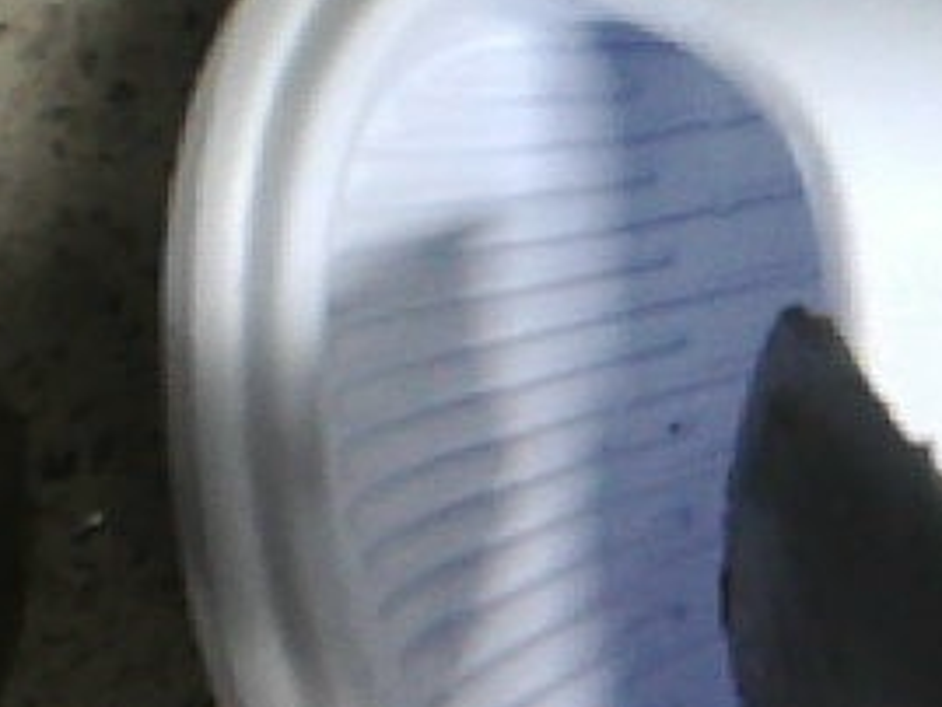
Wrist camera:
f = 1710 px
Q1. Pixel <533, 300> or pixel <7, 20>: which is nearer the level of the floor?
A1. Pixel <7, 20> is lower.

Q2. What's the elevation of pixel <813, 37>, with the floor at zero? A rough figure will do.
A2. Its height is 0.04 m.

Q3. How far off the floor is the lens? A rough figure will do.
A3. The camera is at 0.12 m.

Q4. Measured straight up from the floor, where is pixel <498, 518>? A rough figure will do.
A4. It's 0.02 m up.

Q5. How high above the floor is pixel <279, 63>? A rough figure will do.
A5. Its height is 0.02 m.

